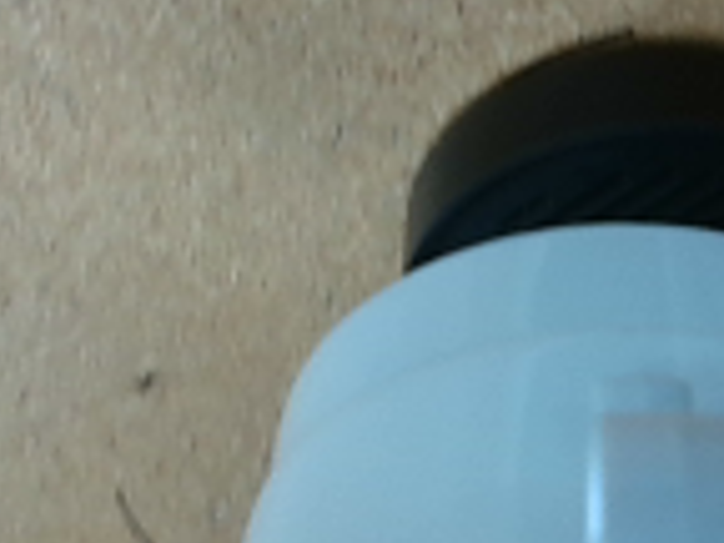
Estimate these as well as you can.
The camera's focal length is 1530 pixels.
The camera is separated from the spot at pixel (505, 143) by 33 centimetres.
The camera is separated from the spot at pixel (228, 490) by 47 centimetres.
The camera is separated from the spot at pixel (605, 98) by 32 centimetres.
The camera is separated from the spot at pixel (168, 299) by 41 centimetres.
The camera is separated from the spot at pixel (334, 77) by 35 centimetres.
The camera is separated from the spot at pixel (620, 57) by 33 centimetres.
